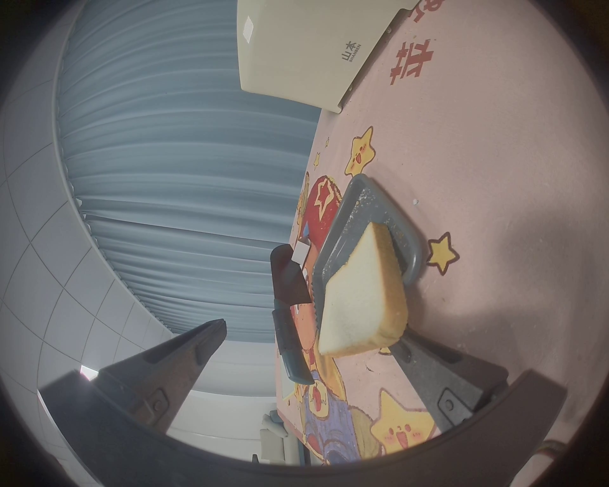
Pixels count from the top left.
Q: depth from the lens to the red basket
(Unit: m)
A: The camera can't see the red basket from here.
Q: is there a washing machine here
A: No
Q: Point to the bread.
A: x=364, y=295
